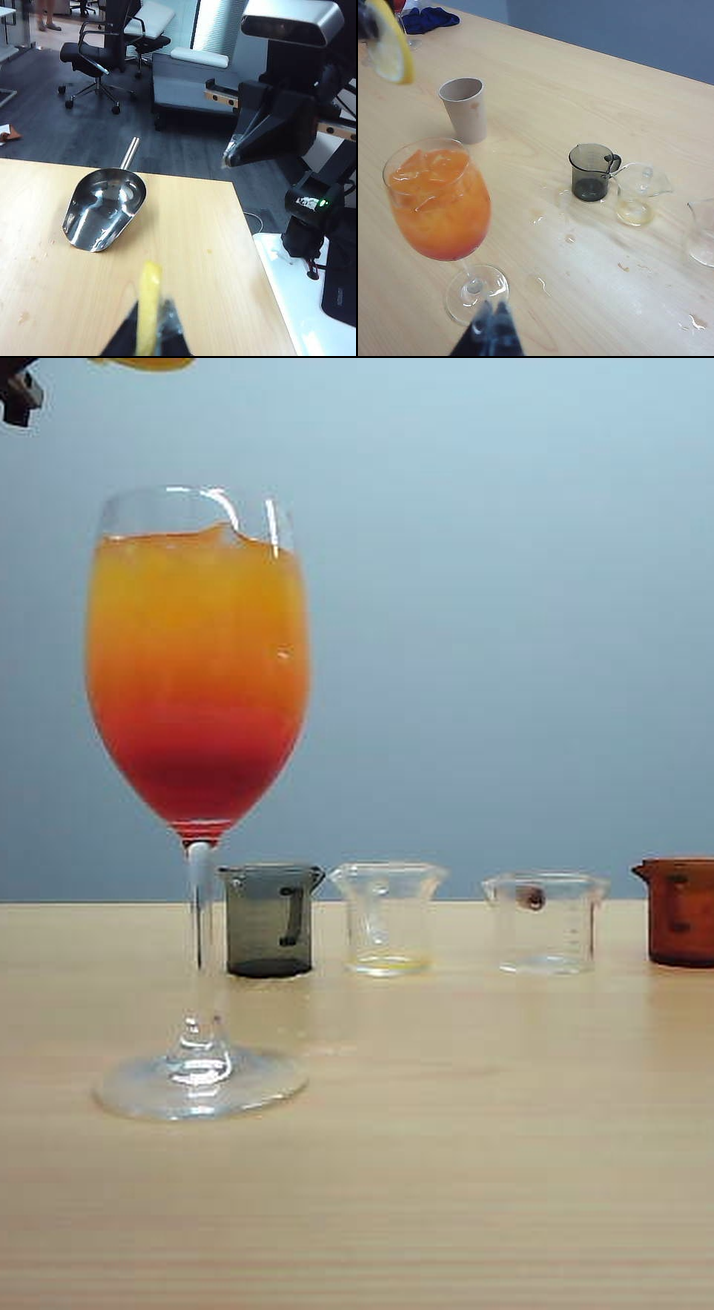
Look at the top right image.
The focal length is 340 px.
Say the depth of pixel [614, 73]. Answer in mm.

Maybe 741 mm.

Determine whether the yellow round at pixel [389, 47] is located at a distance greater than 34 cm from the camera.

No

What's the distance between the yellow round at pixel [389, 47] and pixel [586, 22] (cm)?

Close to 115.5 cm.

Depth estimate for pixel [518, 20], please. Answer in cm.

Around 141.5 cm.

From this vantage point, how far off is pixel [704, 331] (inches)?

13.5 in or so.

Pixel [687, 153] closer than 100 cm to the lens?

Yes

